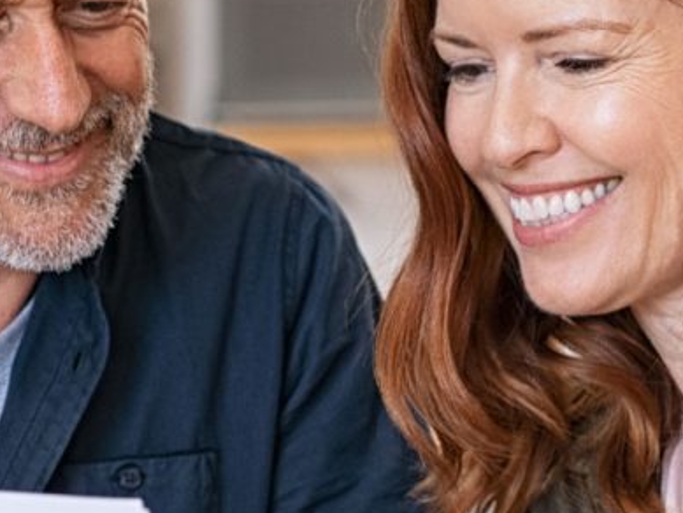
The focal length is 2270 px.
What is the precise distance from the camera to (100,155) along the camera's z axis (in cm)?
170

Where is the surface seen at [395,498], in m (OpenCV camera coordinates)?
(0.04, 0.19, 1.81)

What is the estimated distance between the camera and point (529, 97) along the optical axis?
59.7 inches

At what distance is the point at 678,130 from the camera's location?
1.51 metres

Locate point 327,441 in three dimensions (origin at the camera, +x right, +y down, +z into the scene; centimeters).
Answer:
(-1, 15, 182)

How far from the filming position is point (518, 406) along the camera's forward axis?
172cm

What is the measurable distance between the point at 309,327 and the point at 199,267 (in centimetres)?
10

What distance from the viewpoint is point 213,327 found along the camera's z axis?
6.02 feet

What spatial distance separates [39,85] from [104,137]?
0.09 m

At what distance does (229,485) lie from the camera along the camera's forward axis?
180cm

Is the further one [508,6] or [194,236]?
[194,236]

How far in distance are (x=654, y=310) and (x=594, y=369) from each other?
11 cm

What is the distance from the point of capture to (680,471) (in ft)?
5.56

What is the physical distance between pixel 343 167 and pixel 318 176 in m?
0.06

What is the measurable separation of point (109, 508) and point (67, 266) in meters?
0.50

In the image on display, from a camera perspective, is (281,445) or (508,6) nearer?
(508,6)

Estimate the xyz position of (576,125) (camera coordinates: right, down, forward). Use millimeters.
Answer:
(156, -86, 1495)

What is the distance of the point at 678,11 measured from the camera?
4.90 feet

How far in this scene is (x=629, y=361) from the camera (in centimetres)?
172

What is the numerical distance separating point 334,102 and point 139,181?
2.36 m

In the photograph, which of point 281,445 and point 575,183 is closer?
point 575,183
